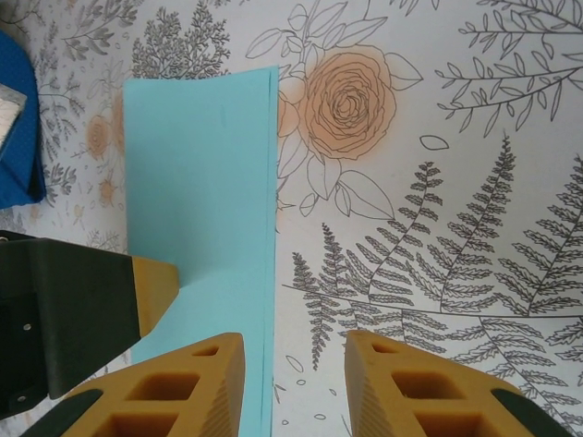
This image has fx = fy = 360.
1. Please tell me the depth of the spot at pixel (284, 278) as seen from the camera. Report lengths in m.
Roughly 0.157 meters.
2. distance camera the spot at pixel (42, 147)
Report lengths in m.
Roughly 0.304 meters.
3. Between the spot at pixel (169, 273) and the spot at pixel (540, 281), which is nearer the lens?
The spot at pixel (540, 281).
4. Check which of the spot at pixel (36, 64) and the spot at pixel (495, 360) is farther from the camera.
The spot at pixel (36, 64).
5. Depth estimate for the spot at pixel (482, 256), please. Report lengths in m.
Roughly 0.109 meters.
